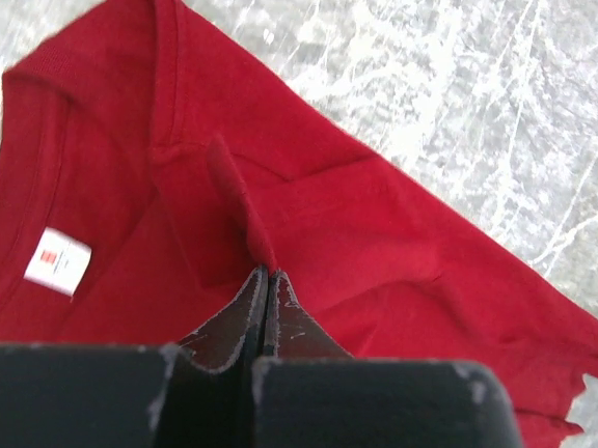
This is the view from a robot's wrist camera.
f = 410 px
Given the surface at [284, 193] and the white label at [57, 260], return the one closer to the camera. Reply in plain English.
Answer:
Of the surface at [284, 193] and the white label at [57, 260], the lower depth value goes to the white label at [57, 260].
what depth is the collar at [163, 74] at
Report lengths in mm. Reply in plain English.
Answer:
Looking through the camera, the collar at [163, 74] is about 210 mm away.
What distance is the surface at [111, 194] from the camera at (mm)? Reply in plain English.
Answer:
The surface at [111, 194] lies at roughly 212 mm from the camera.
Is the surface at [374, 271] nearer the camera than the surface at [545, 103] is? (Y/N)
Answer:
Y
